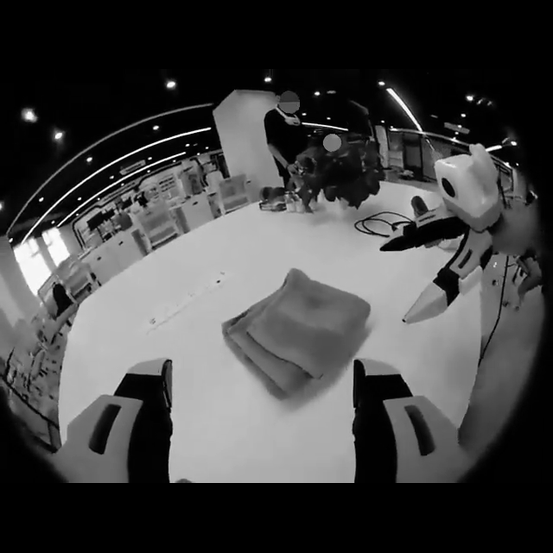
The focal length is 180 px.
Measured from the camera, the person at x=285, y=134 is 1321 mm away.
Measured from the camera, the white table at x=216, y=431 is 175 mm away.
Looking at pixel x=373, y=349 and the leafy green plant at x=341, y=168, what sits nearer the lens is pixel x=373, y=349.
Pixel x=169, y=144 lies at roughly 3932 mm from the camera.
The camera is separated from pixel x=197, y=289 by 453 mm.
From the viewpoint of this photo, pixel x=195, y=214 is 2390 mm away.
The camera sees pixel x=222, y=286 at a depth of 441 mm.
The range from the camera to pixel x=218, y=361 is 273 mm.
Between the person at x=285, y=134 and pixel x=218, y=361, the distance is 1848 mm.
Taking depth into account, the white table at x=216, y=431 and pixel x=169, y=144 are 6622 mm apart.
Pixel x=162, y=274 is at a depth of 569 mm.
